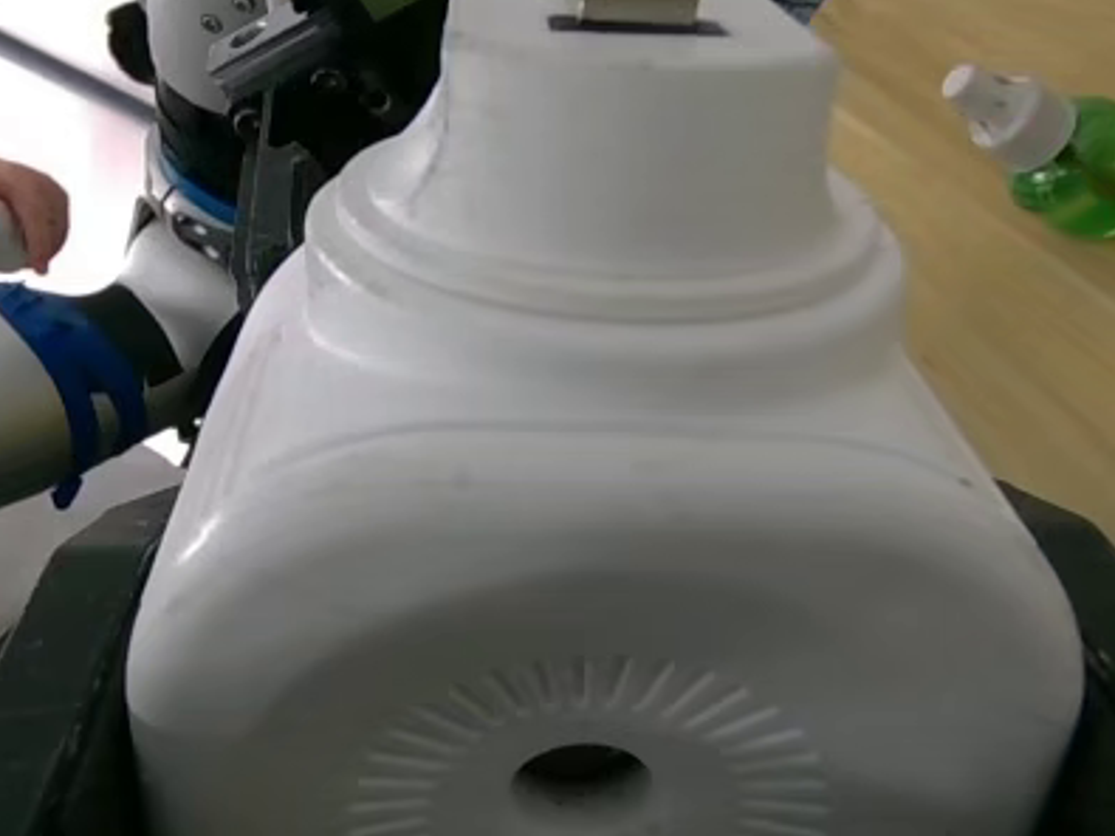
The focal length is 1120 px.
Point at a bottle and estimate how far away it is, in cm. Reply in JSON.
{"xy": [1091, 168], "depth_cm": 36.9}
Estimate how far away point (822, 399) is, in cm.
6.3
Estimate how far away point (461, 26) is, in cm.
6.5
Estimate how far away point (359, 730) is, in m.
0.062
